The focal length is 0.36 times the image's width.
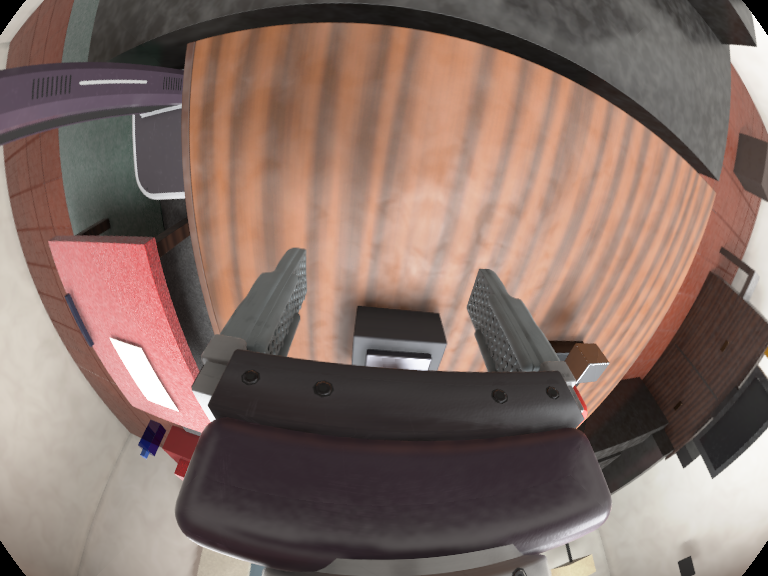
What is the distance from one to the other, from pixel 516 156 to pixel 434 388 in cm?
25.8

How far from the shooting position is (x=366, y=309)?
0.319 m

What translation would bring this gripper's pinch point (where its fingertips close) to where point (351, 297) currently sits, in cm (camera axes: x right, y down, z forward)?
(-4.2, 1.6, 16.6)

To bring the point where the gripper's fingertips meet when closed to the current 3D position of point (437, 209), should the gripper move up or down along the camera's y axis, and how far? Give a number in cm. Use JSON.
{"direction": "up", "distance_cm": 7.3}

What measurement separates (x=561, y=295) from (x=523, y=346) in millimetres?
291

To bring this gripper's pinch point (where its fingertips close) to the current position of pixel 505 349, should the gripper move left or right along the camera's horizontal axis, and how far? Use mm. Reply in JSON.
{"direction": "right", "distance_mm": 48}

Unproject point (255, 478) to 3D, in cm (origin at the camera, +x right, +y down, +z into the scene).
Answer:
(-2.3, 3.4, 3.8)

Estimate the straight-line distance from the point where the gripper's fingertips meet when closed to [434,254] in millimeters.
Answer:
149

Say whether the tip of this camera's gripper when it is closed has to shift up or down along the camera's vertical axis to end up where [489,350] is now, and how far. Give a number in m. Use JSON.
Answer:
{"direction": "down", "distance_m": 0.035}

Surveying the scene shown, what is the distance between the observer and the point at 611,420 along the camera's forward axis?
1.404 m

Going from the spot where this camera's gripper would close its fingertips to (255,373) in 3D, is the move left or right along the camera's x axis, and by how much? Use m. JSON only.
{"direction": "left", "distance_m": 0.035}

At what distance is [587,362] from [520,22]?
70.1 cm

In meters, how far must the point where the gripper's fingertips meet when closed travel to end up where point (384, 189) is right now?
0.134

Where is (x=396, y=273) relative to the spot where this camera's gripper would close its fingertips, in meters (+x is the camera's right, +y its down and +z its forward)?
(0.009, -0.011, 0.149)

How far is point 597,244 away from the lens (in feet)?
0.915

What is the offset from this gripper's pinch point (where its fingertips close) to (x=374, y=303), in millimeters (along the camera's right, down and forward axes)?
(-15, 23, 170)

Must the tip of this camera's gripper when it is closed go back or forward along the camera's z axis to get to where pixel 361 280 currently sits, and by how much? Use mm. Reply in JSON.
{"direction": "forward", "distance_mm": 154}

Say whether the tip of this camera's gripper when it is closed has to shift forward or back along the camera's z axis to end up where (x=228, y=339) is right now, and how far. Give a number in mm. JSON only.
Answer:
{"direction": "back", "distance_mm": 76}

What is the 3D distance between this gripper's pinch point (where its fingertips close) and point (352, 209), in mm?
137

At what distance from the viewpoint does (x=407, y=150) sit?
233 mm
